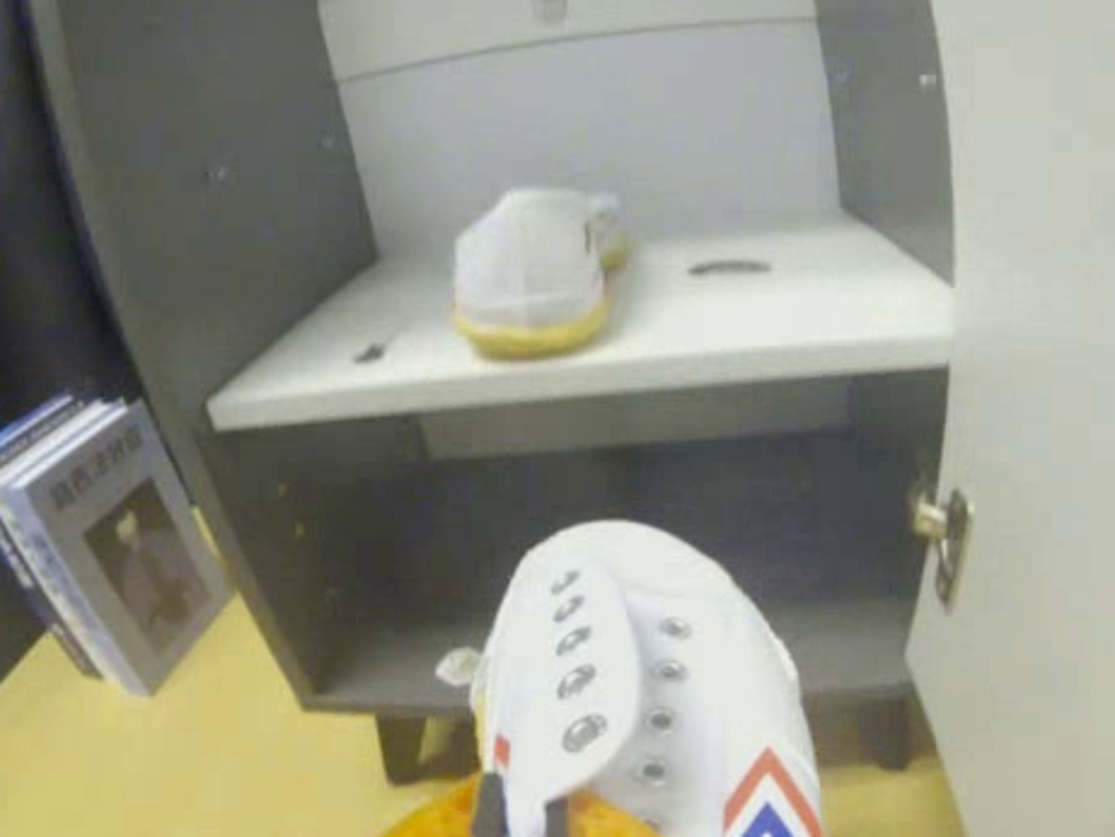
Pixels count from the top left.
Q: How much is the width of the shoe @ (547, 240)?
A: About 5.9 centimeters
